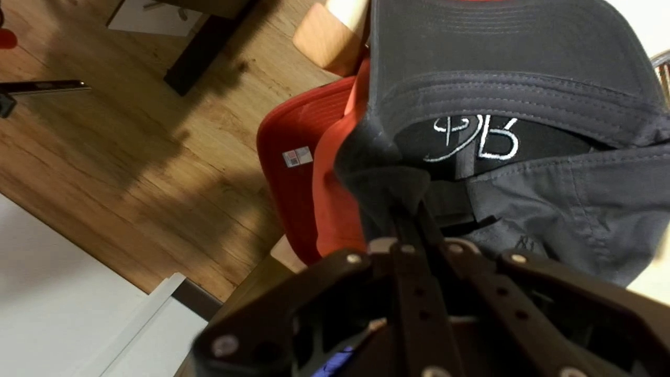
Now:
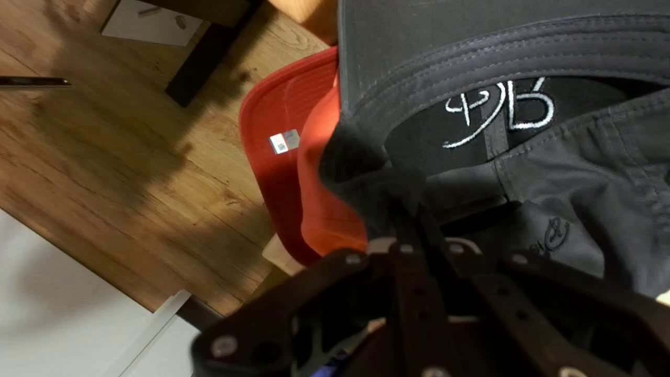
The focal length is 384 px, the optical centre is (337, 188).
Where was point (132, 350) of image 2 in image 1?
[129, 330]
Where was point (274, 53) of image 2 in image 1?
[273, 45]
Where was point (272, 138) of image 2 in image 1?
[286, 153]
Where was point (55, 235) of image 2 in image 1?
[50, 216]
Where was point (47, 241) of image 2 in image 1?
[41, 221]
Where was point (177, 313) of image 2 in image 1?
[172, 295]
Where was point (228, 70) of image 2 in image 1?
[227, 60]
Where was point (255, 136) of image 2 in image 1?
[271, 150]
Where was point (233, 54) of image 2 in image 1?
[232, 44]
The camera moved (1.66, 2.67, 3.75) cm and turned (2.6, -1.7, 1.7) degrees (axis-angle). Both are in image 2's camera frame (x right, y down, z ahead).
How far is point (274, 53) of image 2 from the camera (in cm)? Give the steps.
Match in image 1: (273, 45)
Lens distortion: small
With the camera's turn undone = (273, 45) rotated by (-2.6, 1.7, -1.7) degrees = (282, 67)
Parallax in y = 67 − 53 = 14 px
Pixels from centre = 67 − 188 = -121 px
Depth = (focal length × move down − pixels from centre × move ahead) ÷ parallax = (384 × 2.67 − (-121) × 3.75) ÷ 14 = (1025.28 − (-453.75)) ÷ 14 = 1479.03 ÷ 14 = 105.6 cm
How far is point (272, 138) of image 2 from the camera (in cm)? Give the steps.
Match in image 1: (286, 153)
Lens distortion: small
With the camera's turn undone = (286, 153) rotated by (-2.6, 1.7, -1.7) degrees = (297, 172)
Parallax in y = 172 − 138 = 34 px
Pixels from centre = 172 − 188 = -16 px
Depth = (focal length × move down − pixels from centre × move ahead) ÷ parallax = (384 × 2.67 − (-16) × 3.75) ÷ 34 = (1025.28 − (-60)) ÷ 34 = 1085.28 ÷ 34 = 31.9 cm
